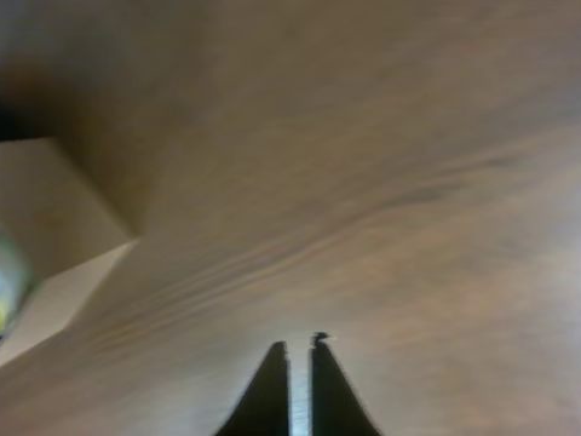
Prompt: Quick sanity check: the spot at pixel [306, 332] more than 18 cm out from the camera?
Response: Yes

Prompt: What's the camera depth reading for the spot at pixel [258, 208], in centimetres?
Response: Around 32.6 cm

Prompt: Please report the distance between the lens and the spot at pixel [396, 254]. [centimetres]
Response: Around 29.2 cm

